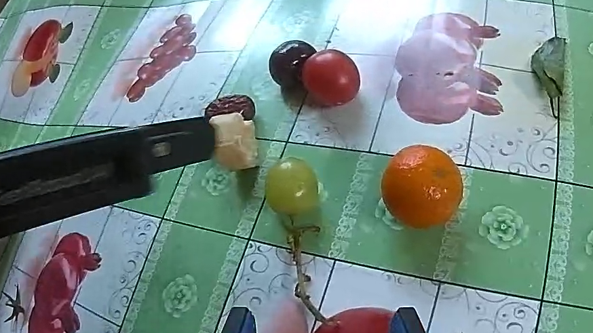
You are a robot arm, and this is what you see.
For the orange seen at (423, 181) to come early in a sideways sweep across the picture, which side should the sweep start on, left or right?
right

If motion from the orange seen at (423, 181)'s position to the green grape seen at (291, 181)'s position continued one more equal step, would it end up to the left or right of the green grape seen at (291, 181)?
left

